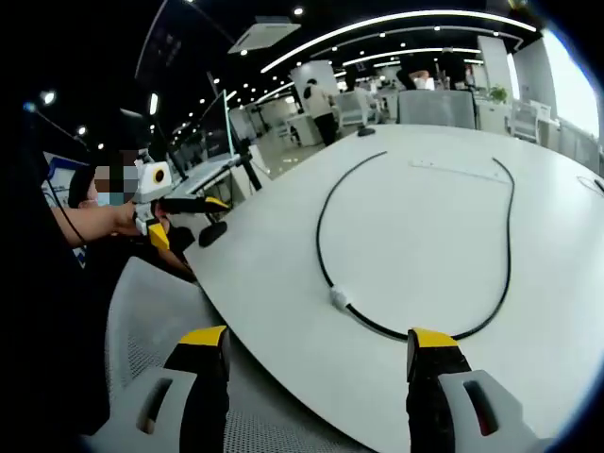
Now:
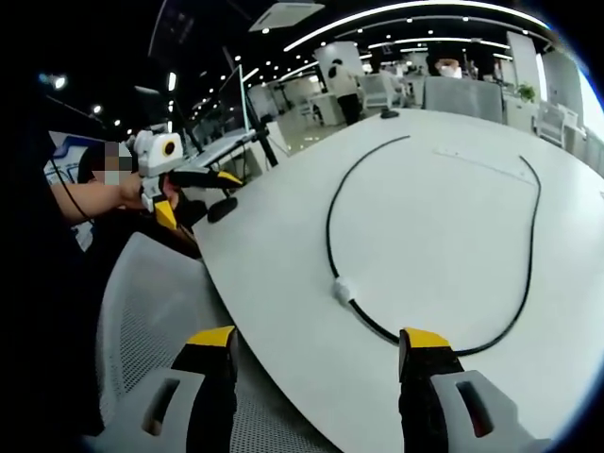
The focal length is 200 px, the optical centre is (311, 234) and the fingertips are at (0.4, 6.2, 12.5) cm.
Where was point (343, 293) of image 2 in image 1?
[340, 299]
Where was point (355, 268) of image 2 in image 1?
[347, 277]
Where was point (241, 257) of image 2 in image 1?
[237, 277]
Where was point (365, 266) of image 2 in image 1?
[357, 274]
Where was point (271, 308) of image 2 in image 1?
[272, 321]
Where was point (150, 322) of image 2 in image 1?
[154, 344]
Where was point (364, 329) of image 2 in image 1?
[364, 330]
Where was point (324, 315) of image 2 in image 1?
[322, 322]
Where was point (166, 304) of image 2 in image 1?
[168, 326]
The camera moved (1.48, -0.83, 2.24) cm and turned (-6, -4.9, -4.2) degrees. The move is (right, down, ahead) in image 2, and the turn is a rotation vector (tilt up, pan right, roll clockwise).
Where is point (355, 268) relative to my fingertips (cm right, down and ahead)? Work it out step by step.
Match in image 1: (347, 277)
Lens distortion: small
Corrected for the turn = (347, 277) rotated by (6, 4.9, 4.2) degrees = (362, 259)
Parallax in y = 259 - 268 = -9 px, too small to triangulate
Depth by eye: about 25.7 cm
Right of the camera: about 5.8 cm
Down from the camera: about 4.5 cm
From the fingertips = (right, down, depth) - fingertips = (5.8, 4.5, 25.7) - (0.4, 6.2, 12.5) = (5.4, -1.7, 13.2) cm
Would closing now pinch that exact spot? no
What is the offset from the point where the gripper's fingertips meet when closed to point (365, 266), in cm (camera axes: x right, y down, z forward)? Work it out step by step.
Match in image 1: (357, 274)
Lens distortion: small
Corrected for the turn = (357, 274) rotated by (6, 4.9, 4.2) degrees = (372, 257)
Parallax in y = 257 - 266 = -9 px, too small to triangulate
Depth by eye: about 25.4 cm
Right of the camera: about 7.2 cm
Down from the camera: about 4.2 cm
From the fingertips = (right, down, depth) - fingertips = (7.2, 4.2, 25.4) - (0.4, 6.2, 12.5) = (6.8, -2.0, 12.9) cm
Would closing now pinch that exact spot? no
